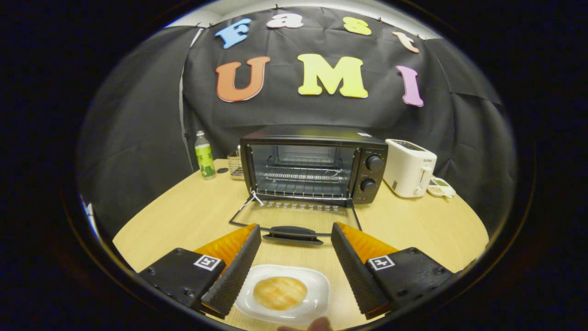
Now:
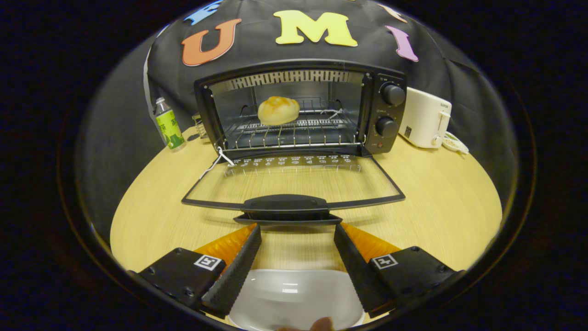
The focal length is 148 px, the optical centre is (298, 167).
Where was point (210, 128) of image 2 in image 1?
[247, 175]
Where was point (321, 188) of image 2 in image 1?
[317, 224]
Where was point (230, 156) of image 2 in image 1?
[260, 198]
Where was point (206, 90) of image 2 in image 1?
[248, 148]
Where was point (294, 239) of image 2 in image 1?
[294, 251]
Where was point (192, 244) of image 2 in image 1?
hidden
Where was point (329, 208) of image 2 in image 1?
[315, 234]
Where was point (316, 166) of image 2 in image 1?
[316, 211]
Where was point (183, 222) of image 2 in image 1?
[217, 234]
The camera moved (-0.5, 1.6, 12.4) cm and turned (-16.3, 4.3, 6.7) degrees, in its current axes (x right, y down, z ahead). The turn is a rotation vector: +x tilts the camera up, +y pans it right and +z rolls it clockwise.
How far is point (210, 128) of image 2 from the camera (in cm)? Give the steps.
Match in image 1: (247, 175)
Lens distortion: too large to triangulate
Estimated depth ≈ 21.2 cm
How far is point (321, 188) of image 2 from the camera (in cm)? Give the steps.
Match in image 1: (317, 224)
Lens distortion: too large to triangulate
Estimated depth ≈ 21.1 cm
